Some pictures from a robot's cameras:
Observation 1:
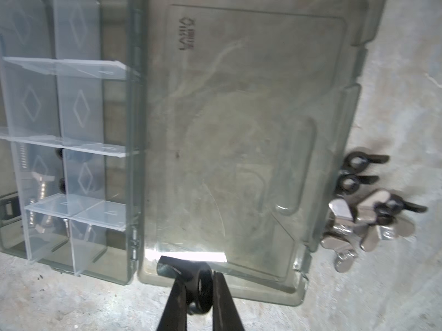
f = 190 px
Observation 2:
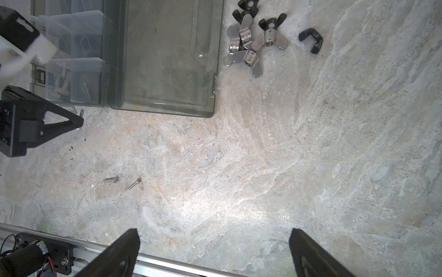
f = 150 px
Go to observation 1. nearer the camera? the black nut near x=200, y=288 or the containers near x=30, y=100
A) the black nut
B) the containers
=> A)
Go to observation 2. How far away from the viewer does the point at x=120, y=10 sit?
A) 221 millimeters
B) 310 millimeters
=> B)
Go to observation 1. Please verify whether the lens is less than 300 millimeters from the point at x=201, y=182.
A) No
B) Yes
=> B)
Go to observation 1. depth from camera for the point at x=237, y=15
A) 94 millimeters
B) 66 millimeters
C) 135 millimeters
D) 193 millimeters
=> D)
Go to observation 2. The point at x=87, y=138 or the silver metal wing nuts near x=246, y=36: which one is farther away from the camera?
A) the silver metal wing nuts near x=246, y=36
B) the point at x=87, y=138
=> B)
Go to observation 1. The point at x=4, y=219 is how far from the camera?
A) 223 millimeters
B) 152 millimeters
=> A)
